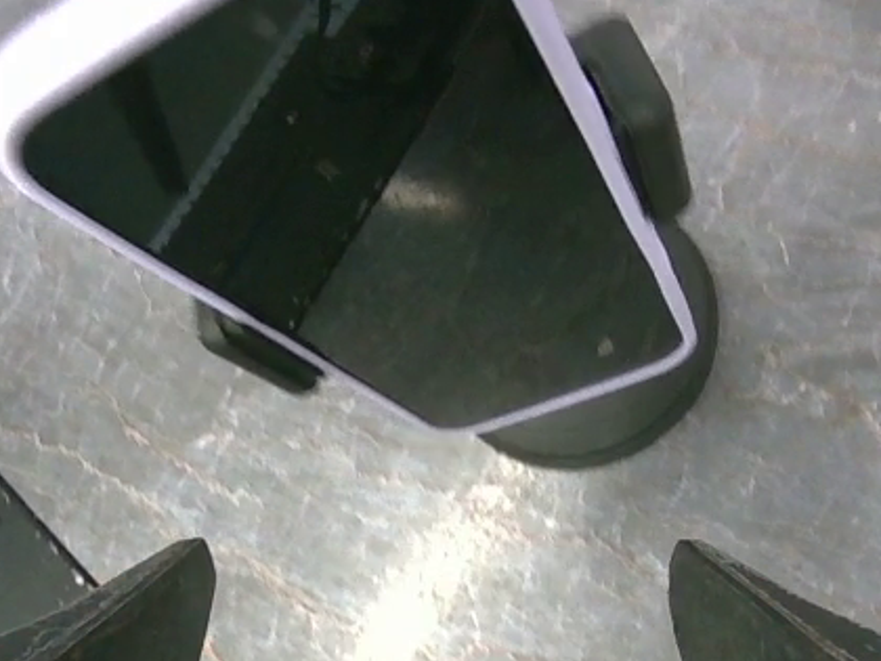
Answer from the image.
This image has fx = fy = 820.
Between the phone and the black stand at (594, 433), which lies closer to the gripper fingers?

phone

